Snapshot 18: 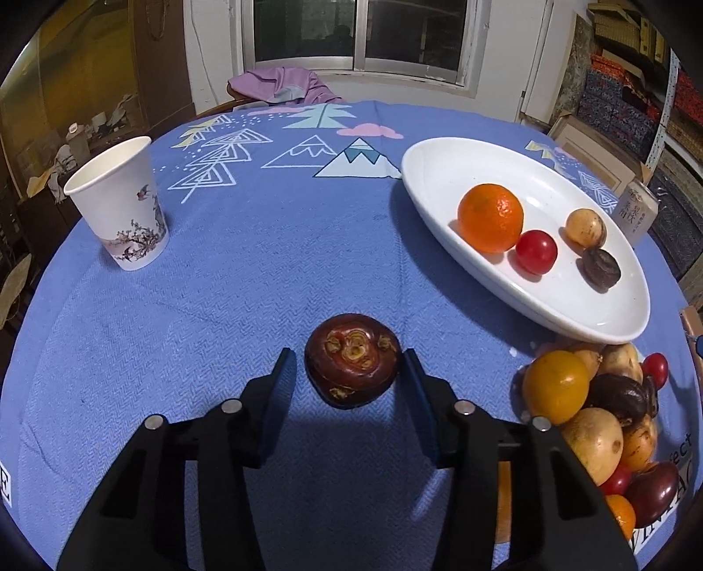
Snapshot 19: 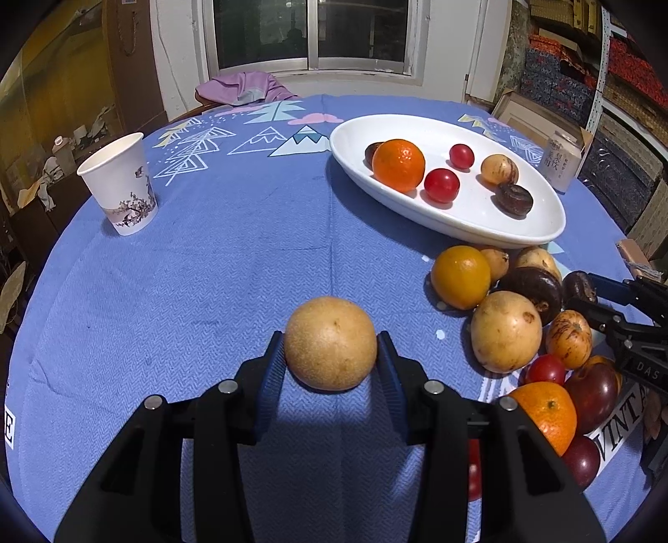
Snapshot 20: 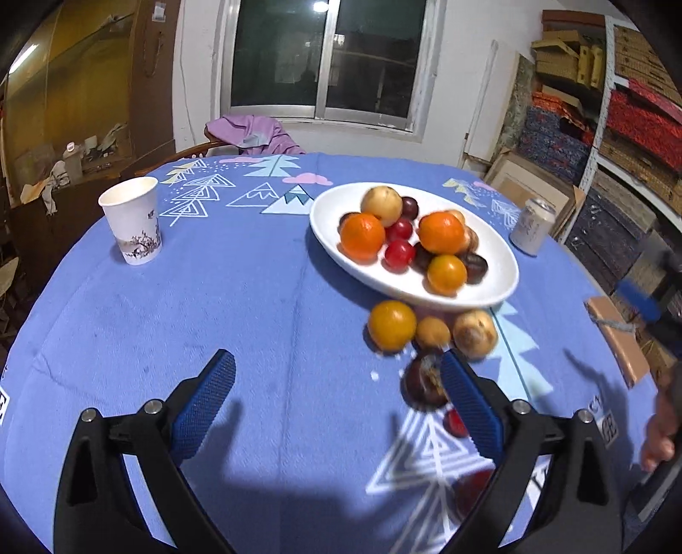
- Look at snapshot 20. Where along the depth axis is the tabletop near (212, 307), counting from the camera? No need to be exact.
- 21 centimetres
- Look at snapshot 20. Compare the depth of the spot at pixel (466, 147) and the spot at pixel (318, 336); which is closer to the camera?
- the spot at pixel (318, 336)
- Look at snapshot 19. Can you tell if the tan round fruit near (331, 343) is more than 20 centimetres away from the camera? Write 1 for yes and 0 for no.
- 0
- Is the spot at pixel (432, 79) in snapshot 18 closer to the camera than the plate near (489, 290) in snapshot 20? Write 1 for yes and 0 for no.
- 0
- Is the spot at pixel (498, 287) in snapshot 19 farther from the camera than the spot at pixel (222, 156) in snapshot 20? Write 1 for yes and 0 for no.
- 0
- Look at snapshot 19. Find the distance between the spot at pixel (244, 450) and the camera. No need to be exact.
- 10 centimetres
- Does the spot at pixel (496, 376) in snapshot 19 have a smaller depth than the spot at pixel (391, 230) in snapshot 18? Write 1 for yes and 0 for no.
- 1
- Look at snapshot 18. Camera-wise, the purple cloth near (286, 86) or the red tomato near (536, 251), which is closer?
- the red tomato
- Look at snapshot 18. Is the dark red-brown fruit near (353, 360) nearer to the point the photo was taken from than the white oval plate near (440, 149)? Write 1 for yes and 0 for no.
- 1
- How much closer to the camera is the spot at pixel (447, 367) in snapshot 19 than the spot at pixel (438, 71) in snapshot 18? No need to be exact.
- 87 centimetres
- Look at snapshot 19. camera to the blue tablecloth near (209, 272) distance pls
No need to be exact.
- 16 centimetres
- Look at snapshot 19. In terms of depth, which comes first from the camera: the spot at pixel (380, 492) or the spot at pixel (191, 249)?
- the spot at pixel (380, 492)
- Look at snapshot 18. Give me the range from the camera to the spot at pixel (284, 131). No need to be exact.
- 31 centimetres
